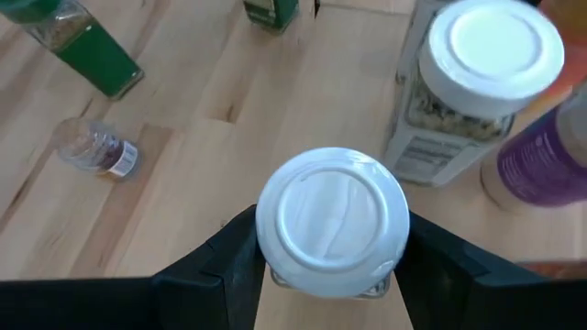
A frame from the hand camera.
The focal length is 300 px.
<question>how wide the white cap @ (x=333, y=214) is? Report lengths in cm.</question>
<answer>~4 cm</answer>
